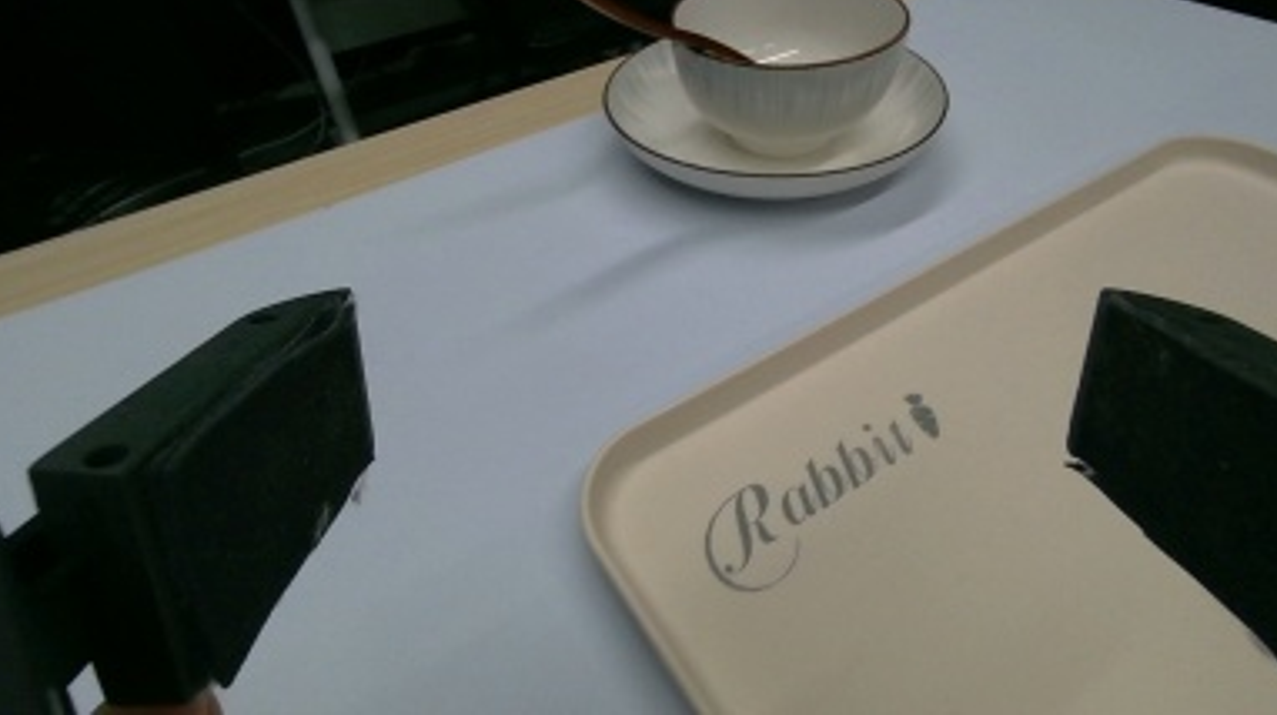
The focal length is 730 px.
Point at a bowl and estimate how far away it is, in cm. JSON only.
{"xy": [817, 25], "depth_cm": 39.1}
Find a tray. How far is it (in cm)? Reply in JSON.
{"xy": [927, 579], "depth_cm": 21.6}
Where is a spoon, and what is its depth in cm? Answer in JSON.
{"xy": [640, 21], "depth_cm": 30.3}
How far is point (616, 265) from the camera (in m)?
0.335
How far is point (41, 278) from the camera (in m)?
0.388
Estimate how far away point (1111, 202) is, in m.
0.348
